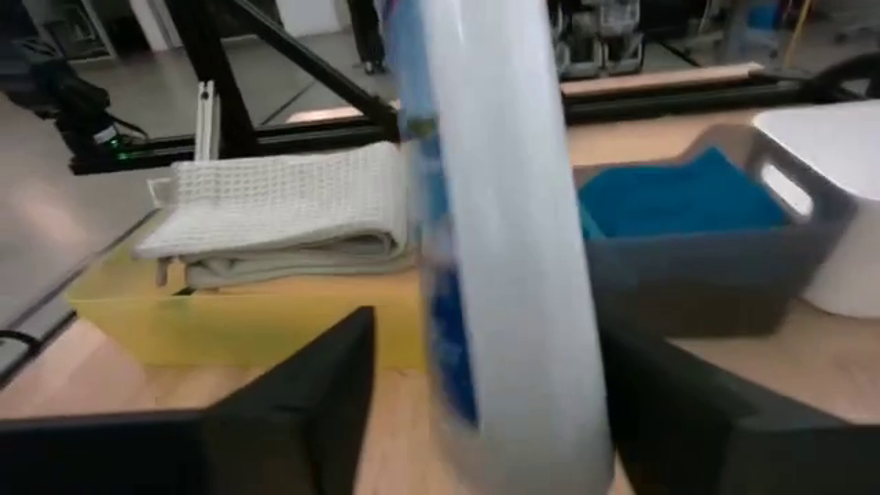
you're the gripper. is the bottle less than 13 mm from your fingertips? Reply YES or NO.
Answer:
NO.
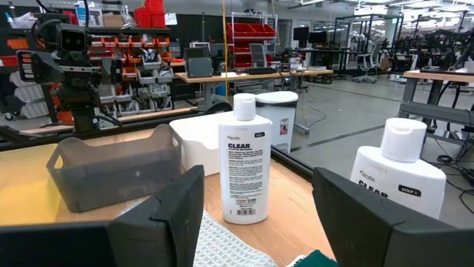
you're the gripper. is the bottle at (x=244, y=130) less than 300 mm from your fingertips? Reply YES or NO.
Answer:
YES.
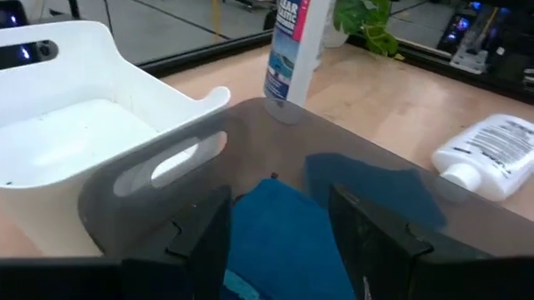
you're the gripper. is the white bottle at (x=483, y=161) less than 400 mm from your fingertips? Reply YES or NO.
Answer:
YES.
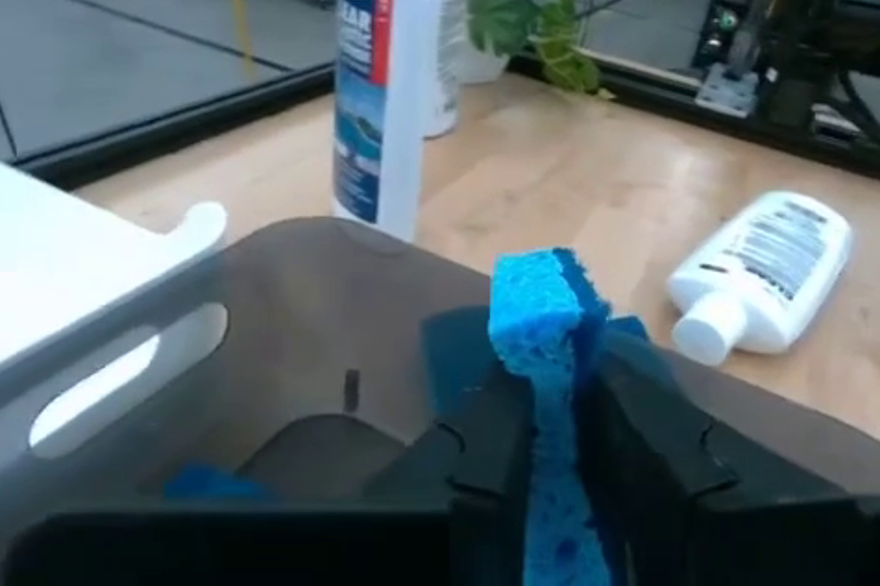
you're the gripper. is the white bottle at (x=751, y=283) less than 520 mm from your fingertips? Reply YES or NO.
Answer:
YES.
